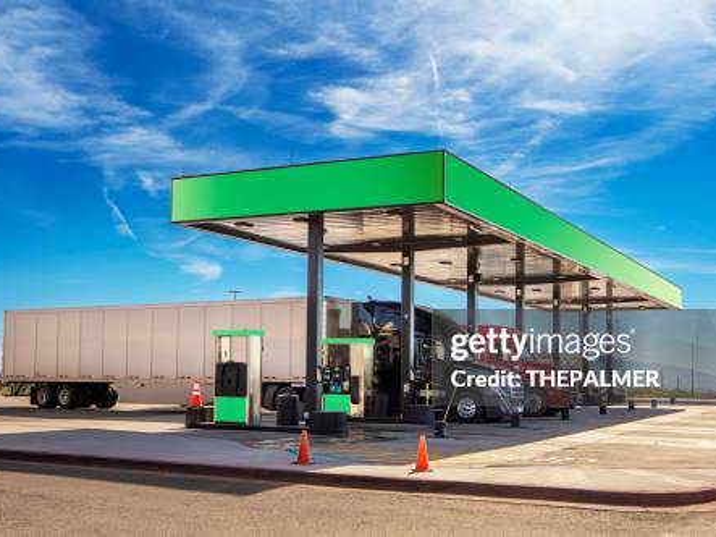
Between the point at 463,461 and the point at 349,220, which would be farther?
the point at 349,220

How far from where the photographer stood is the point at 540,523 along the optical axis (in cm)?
968

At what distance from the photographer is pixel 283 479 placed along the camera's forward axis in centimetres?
1295

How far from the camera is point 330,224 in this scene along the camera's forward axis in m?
24.0

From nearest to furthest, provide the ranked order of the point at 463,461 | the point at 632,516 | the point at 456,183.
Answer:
1. the point at 632,516
2. the point at 463,461
3. the point at 456,183

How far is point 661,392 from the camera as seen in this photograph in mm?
67362

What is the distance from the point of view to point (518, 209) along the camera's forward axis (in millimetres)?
24618

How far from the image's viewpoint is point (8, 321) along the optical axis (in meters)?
38.3

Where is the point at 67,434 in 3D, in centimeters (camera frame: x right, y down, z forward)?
(-599, 341, 1930)

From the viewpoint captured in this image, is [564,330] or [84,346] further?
[564,330]

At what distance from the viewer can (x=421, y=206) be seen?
20.7 meters

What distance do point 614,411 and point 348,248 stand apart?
555 inches

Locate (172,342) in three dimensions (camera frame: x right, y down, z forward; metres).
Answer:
(-6.71, 2.65, 33.93)

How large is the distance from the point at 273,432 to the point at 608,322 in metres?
31.0

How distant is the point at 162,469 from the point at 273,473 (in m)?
1.91

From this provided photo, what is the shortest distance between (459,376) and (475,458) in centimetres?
1109

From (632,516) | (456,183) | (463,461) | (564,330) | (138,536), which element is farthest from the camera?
(564,330)

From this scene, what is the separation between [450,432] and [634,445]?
172 inches

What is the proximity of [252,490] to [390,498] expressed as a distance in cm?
175

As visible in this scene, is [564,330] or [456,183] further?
[564,330]

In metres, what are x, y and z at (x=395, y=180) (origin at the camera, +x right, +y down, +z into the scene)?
(0.81, -1.92, 20.55)

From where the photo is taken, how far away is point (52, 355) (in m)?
36.7

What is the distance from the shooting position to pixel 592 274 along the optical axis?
112 ft
